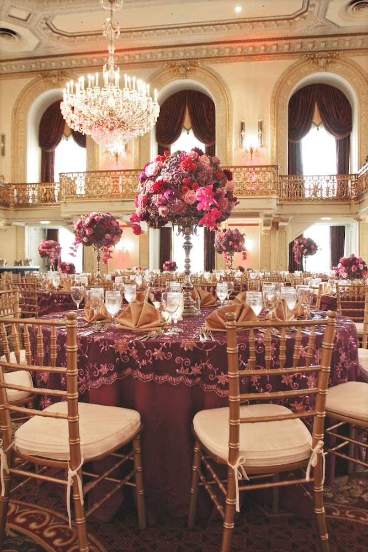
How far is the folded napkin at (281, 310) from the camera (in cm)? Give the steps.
Edge pixels: (265, 317), (294, 317)
Actual size ≈ 15.2 cm
Size in the image = 294 - 265 = 29 px
Focal length ≈ 400 px
Distance from the camera = focal length · actual size / size in the image = 400 · 15.2 / 29 = 209.7 cm
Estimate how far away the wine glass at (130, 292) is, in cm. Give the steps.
Edge pixels: (130, 283), (130, 303)
Actual size ≈ 12.5 cm
Size in the image = 303 - 283 = 20 px
Distance from the camera = focal length · actual size / size in the image = 400 · 12.5 / 20 = 250.0 cm
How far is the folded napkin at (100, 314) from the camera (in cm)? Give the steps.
Edge pixels: (83, 315), (110, 315)
Actual size ≈ 15.5 cm
Size in the image = 110 - 83 = 27 px
Distance from the camera = focal length · actual size / size in the image = 400 · 15.5 / 27 = 229.6 cm
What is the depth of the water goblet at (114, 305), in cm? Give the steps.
Edge pixels: (112, 290), (112, 320)
Actual size ≈ 16.4 cm
Size in the image = 320 - 290 = 30 px
Distance from the camera = focal length · actual size / size in the image = 400 · 16.4 / 30 = 218.7 cm
